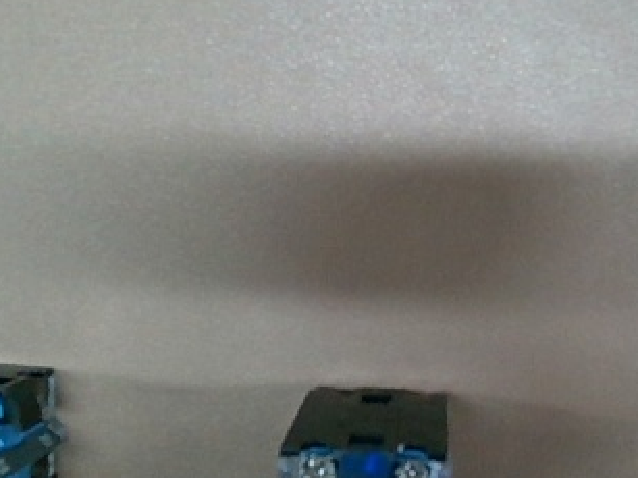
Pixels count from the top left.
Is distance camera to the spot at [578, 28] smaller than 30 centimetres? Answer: yes
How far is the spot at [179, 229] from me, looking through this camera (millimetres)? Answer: The spot at [179, 229] sits about 170 millimetres away.
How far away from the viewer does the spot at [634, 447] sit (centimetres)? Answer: Looks like 16.0 centimetres.
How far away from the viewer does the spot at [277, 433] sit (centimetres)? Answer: About 17.3 centimetres from the camera.
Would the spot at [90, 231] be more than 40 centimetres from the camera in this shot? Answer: no
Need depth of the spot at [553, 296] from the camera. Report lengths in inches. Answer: Around 6.2 inches.
